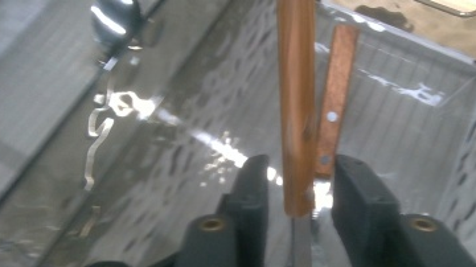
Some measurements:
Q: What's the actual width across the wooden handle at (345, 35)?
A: 1.3 cm
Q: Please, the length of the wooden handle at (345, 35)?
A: 9.8 cm
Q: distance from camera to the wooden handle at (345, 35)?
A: 18.1 cm
